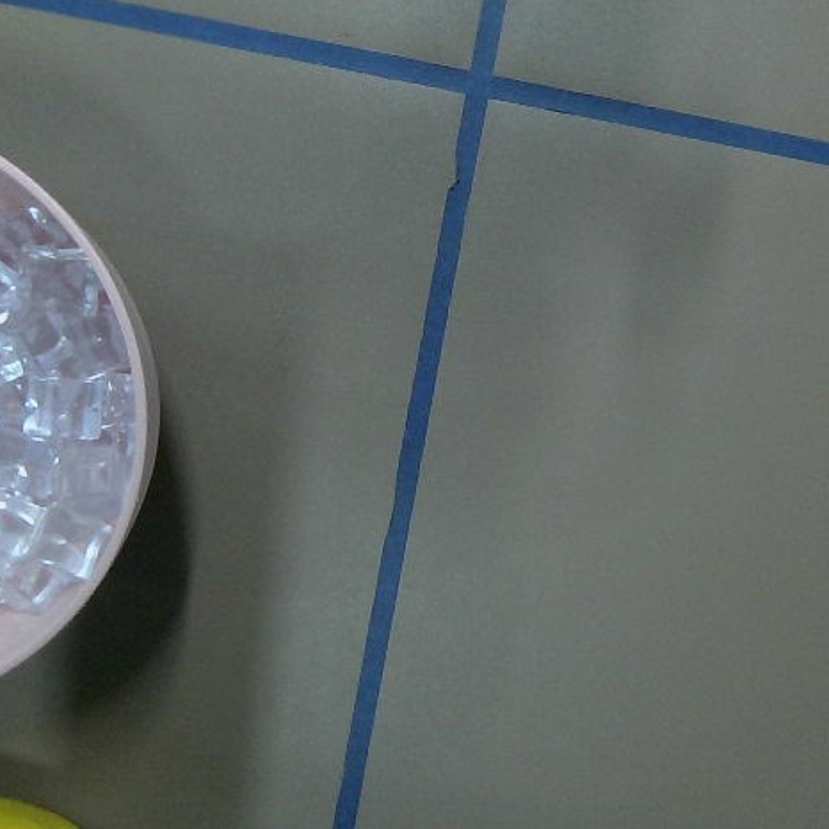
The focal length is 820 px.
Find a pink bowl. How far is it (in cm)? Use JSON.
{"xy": [121, 527], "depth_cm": 27.2}
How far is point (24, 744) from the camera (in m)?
0.371
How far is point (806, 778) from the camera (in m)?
0.389
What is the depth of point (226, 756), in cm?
37.6
